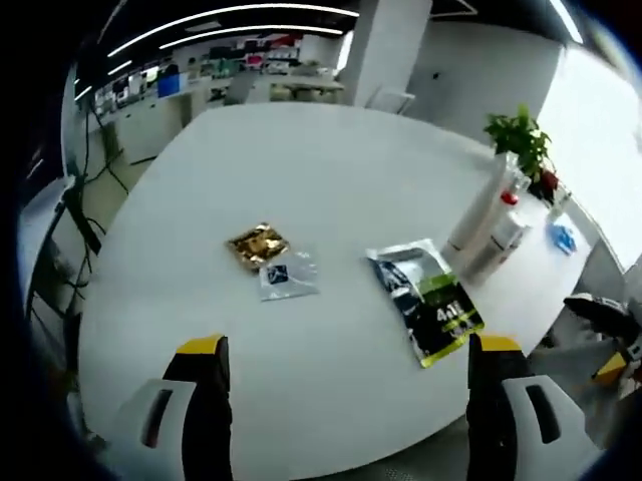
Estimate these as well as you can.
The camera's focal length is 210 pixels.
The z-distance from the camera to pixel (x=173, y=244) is 0.224 metres.
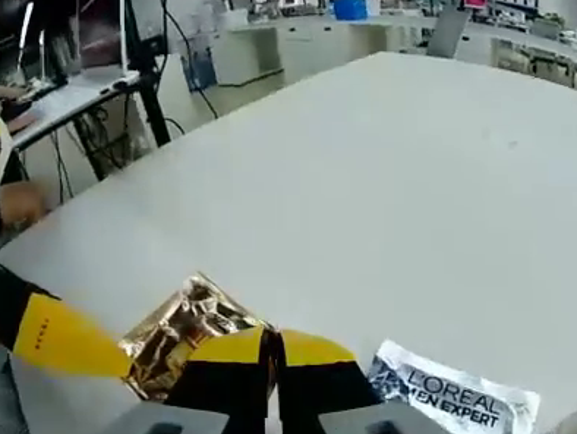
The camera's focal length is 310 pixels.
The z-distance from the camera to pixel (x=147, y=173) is 0.408 metres.
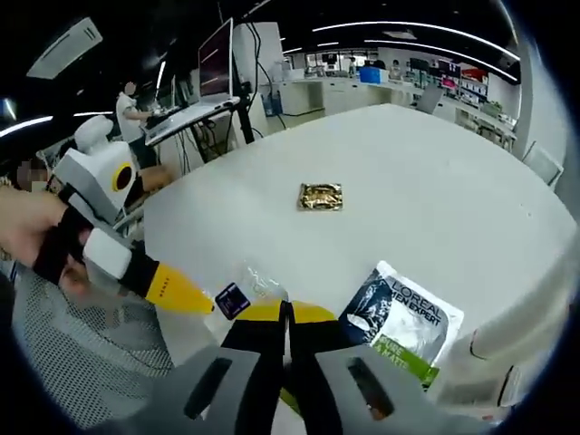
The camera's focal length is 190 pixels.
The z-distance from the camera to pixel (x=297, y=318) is 0.083 metres.
